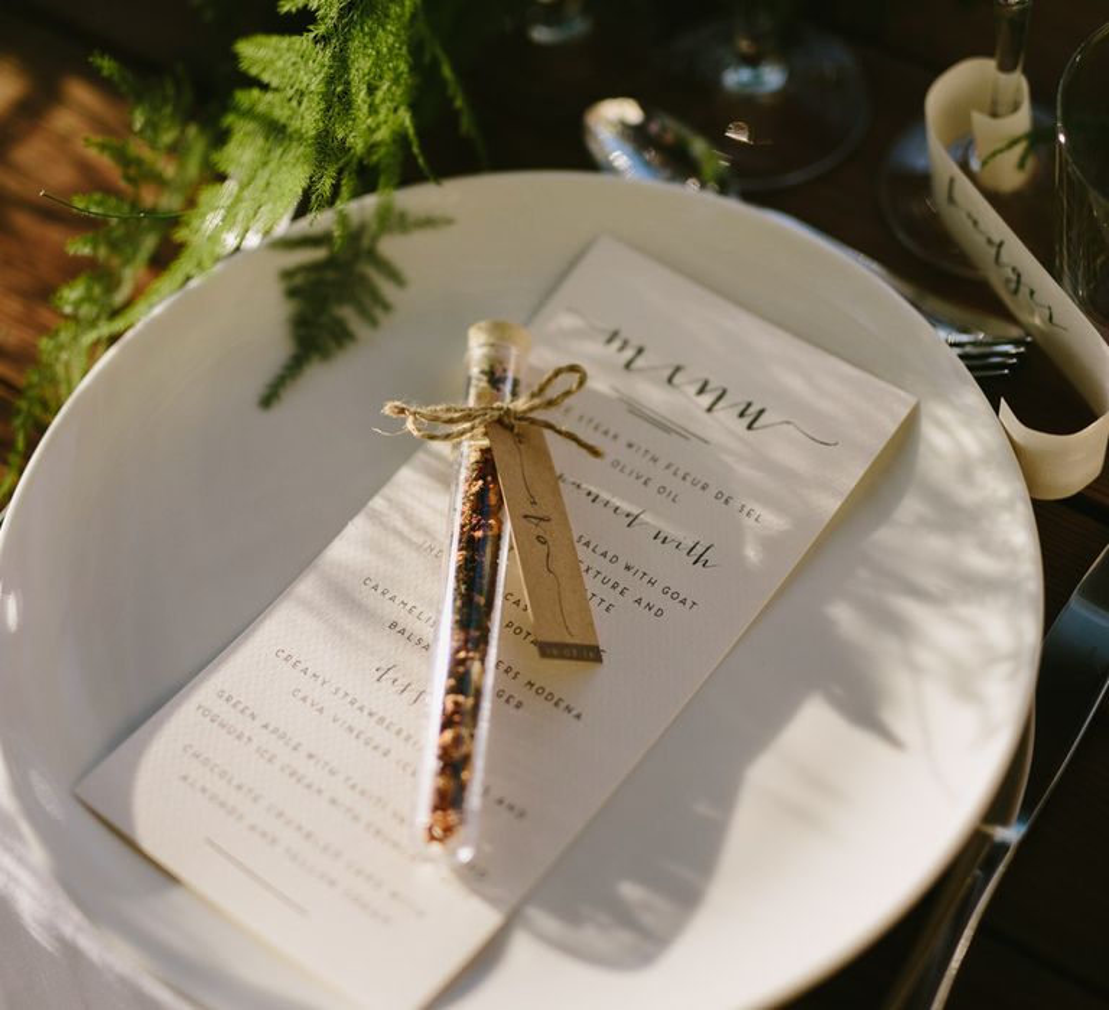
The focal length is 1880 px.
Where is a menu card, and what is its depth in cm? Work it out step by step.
Position in the image: (558, 729)
Opposite edges: (217, 902), (812, 348)
Apparent size = √((812 − 217)² + (902 − 348)²) = 813 px
True size ≈ 19.5 cm
Depth = focal length × true size ÷ apparent size = 1880 × 19.5 ÷ 813 = 45.1 cm
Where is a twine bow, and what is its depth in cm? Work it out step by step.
Position in the image: (494, 413)
Opposite edges: (387, 416), (584, 384)
Apparent size = √((584 − 387)² + (416 − 384)²) = 200 px
True size ≈ 5.0 cm
Depth = focal length × true size ÷ apparent size = 1880 × 5.0 ÷ 200 = 47.0 cm
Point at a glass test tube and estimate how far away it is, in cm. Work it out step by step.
Position in the image: (471, 606)
Opposite edges: (449, 853), (493, 321)
Apparent size = √((493 − 449)² + (853 − 321)²) = 534 px
True size ≈ 12.7 cm
Depth = focal length × true size ÷ apparent size = 1880 × 12.7 ÷ 534 = 44.7 cm
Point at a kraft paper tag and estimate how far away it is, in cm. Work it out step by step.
Position in the image: (543, 546)
Opposite edges: (517, 424), (578, 661)
Apparent size = √((578 − 517)² + (661 − 424)²) = 245 px
True size ≈ 6.0 cm
Depth = focal length × true size ÷ apparent size = 1880 × 6.0 ÷ 245 = 46.0 cm
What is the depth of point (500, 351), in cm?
48.7
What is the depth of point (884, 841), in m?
0.414
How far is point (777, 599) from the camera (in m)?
0.454
